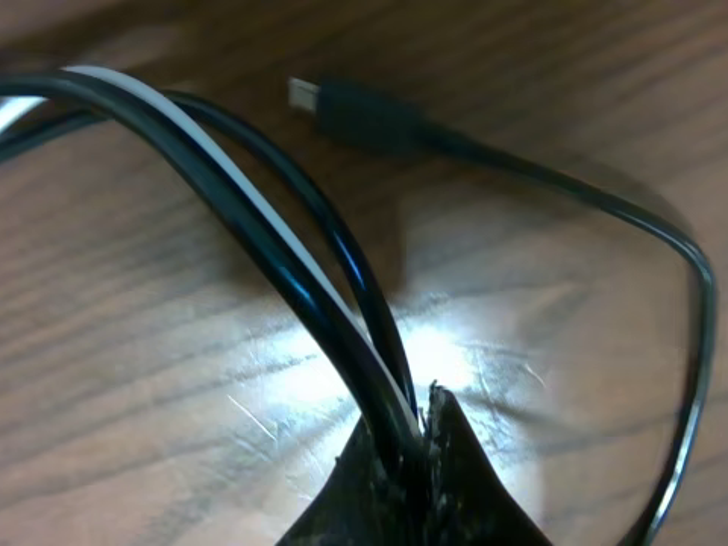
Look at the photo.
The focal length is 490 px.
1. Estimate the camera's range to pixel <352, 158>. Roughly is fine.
11 cm
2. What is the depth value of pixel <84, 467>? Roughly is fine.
13 cm
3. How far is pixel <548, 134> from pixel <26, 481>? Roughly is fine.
16 cm
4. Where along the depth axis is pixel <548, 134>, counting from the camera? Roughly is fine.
11 cm
